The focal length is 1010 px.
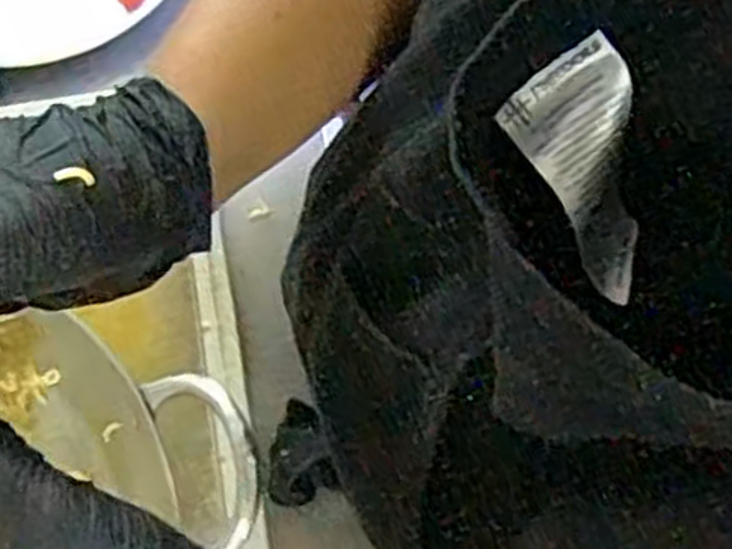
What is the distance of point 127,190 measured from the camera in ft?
0.934

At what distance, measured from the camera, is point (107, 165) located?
28.3 cm

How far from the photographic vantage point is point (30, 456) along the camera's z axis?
271 mm

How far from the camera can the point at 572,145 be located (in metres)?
0.246

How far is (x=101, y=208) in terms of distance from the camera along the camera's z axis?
28.0 cm

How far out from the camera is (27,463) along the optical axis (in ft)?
0.885

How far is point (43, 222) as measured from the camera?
0.889ft

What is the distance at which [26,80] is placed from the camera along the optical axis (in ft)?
1.851

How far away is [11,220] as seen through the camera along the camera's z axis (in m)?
0.267
